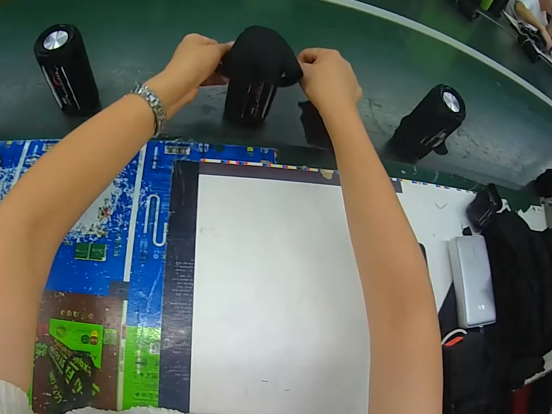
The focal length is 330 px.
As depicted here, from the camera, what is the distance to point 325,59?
34.9 centimetres

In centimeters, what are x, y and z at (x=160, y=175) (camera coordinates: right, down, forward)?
(-14.4, -4.1, 39.6)

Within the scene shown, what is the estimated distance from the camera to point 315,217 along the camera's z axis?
428mm

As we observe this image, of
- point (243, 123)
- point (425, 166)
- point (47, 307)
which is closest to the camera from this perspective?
point (47, 307)

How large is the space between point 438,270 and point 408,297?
8.80 inches

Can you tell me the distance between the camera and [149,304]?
1.082 ft

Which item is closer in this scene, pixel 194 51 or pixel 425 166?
pixel 194 51

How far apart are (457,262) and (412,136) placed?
20.6cm

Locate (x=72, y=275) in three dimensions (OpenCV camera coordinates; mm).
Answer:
(-228, 78, 316)

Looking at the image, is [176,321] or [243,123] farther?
[243,123]

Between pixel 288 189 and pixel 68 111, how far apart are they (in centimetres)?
33.4

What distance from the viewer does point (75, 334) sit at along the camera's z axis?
290mm

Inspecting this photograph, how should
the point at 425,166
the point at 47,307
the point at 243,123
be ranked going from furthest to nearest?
the point at 425,166
the point at 243,123
the point at 47,307

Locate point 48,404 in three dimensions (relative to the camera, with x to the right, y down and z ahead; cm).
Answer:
(-23.2, 21.4, 24.2)

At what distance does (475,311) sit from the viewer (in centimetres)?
40.6

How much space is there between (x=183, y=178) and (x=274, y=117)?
17.3 centimetres

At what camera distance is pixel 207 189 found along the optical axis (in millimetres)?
404

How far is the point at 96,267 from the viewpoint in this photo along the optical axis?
0.329 metres

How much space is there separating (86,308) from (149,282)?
79 millimetres

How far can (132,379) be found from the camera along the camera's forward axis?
29.0cm

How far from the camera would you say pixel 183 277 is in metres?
0.354

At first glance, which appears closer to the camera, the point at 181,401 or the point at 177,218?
the point at 181,401

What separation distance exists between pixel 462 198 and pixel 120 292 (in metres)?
0.555
